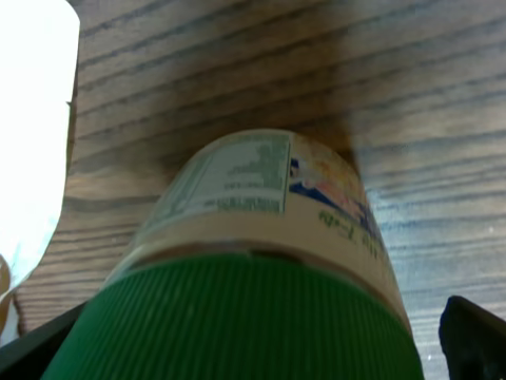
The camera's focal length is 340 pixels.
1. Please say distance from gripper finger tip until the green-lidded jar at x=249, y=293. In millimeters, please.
45 mm
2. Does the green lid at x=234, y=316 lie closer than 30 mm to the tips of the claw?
No
